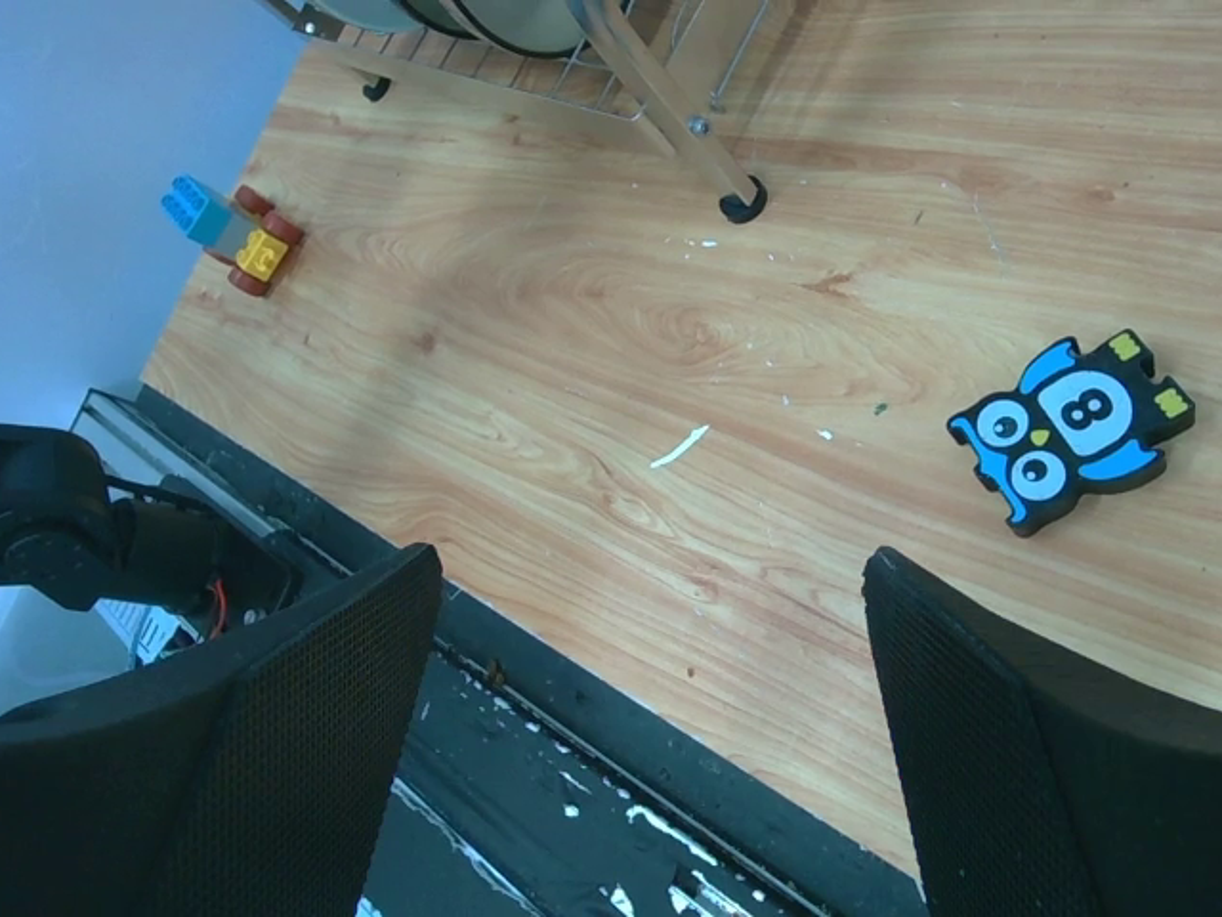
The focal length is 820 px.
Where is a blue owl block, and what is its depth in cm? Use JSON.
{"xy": [1062, 434], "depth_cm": 27.9}
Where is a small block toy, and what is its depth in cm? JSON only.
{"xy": [247, 237], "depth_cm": 60.1}
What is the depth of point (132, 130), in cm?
69.2
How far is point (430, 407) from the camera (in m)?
0.48
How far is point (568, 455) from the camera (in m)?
0.42
